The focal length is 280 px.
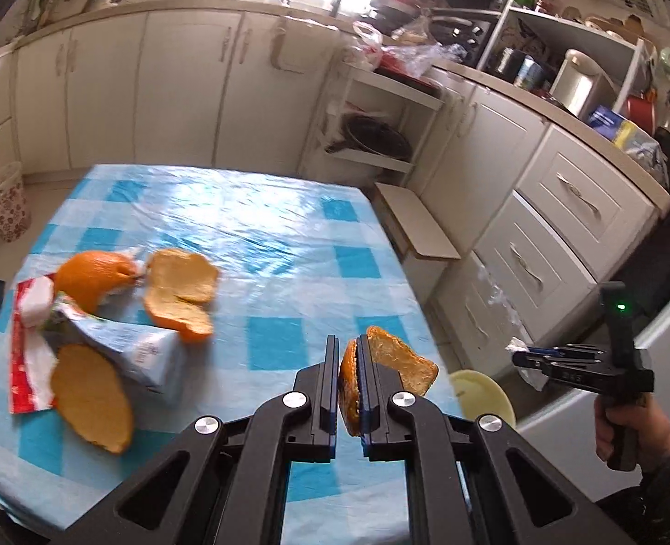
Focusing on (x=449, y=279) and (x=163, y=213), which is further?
(x=449, y=279)

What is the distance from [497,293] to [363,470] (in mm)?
643

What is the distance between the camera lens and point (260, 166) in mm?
1121

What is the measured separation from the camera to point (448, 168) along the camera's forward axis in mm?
860

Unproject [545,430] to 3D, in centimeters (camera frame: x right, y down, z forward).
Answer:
(39.9, 30.3, 36.4)

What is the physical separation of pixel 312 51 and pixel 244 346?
0.908 metres

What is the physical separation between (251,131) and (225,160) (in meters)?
0.168

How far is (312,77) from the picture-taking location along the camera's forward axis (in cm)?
87.7

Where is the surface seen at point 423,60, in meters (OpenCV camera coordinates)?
(0.304, -0.742, 0.755)

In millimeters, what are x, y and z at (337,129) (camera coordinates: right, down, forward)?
(6, -521, 943)

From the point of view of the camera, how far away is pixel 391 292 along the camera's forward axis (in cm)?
34.0

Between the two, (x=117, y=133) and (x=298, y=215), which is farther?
(x=117, y=133)

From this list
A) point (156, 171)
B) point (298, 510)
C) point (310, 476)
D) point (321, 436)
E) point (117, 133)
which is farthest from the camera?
point (117, 133)

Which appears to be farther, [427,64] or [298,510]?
[427,64]

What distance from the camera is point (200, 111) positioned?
86.7 centimetres

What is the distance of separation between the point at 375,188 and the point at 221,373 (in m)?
0.871

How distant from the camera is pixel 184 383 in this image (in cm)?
19.5

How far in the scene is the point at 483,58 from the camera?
2.594 ft

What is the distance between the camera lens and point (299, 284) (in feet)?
1.014

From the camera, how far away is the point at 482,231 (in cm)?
73.2

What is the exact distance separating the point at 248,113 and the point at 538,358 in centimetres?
112.8

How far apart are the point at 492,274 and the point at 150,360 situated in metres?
0.775

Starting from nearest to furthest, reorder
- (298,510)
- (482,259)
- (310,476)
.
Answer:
1. (298,510)
2. (310,476)
3. (482,259)
